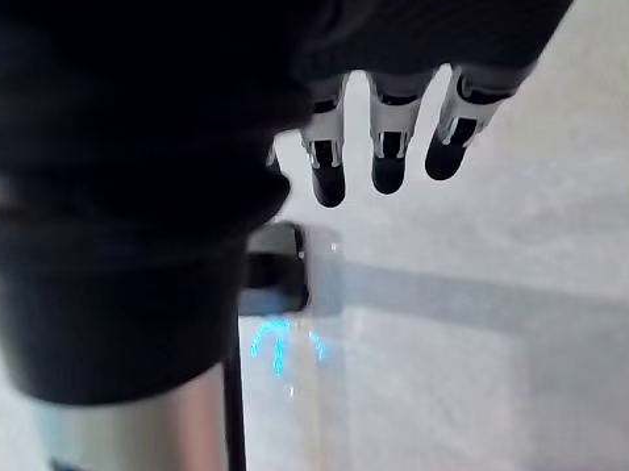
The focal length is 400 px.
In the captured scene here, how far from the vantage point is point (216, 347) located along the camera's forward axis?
0.065m

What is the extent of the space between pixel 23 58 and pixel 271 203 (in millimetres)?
32

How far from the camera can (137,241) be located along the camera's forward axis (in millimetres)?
50

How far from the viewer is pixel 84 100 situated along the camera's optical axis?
4.4cm

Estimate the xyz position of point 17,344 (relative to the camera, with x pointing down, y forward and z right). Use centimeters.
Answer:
(1.5, 5.3, -3.9)

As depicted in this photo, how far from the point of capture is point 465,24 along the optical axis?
0.240ft

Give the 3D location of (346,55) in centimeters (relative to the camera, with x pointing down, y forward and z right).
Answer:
(-3.2, 7.4, 0.6)

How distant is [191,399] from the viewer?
2.49 inches

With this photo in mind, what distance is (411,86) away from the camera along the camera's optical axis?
0.397ft

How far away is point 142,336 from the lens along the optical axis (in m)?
0.056

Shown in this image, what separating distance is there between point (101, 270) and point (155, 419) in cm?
2.6

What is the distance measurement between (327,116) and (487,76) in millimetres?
51

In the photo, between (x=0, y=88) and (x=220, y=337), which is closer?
(x=0, y=88)

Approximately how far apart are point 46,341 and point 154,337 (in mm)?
13

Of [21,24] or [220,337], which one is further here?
[220,337]

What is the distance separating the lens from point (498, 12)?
0.072 meters

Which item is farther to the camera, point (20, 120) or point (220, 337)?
point (220, 337)
